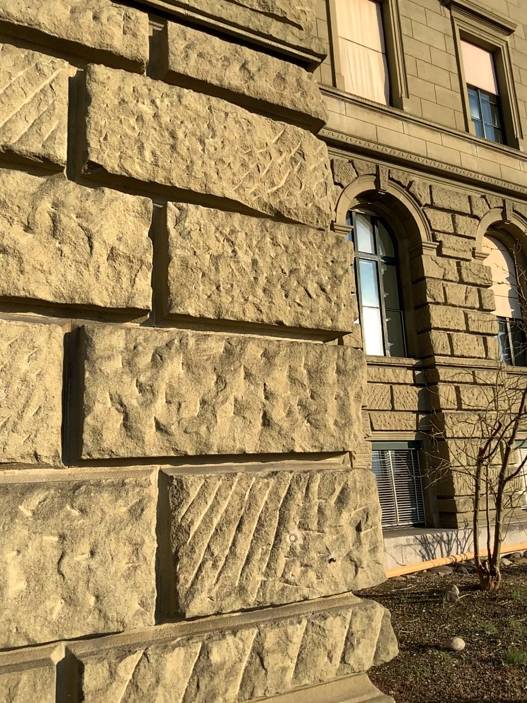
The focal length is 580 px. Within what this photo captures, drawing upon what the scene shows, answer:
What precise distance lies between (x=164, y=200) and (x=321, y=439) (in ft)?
3.57

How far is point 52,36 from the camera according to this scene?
2115mm

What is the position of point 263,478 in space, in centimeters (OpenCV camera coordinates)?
(0, 49, 213)

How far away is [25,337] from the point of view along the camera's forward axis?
1.85 metres

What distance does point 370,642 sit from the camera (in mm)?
2172

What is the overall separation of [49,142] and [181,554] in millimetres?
1468

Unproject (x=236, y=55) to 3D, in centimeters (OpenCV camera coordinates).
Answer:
(-11, -125, 253)

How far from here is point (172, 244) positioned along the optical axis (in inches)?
85.0

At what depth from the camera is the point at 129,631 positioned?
5.86 feet

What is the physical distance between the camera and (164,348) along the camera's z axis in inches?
80.0

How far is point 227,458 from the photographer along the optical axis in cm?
212

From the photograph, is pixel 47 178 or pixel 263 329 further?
pixel 263 329

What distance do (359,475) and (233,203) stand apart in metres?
1.19

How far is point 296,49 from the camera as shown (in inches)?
107

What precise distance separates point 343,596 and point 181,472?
780 millimetres

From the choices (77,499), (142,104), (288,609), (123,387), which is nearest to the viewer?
(77,499)

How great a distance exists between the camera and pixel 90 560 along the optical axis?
1.73 metres

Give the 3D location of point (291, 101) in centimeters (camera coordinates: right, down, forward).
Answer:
(13, -110, 265)

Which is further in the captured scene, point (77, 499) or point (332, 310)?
point (332, 310)

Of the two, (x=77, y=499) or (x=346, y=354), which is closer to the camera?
(x=77, y=499)

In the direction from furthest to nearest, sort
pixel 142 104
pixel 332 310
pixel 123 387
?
1. pixel 332 310
2. pixel 142 104
3. pixel 123 387

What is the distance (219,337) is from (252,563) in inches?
31.4

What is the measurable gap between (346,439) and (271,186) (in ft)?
3.63
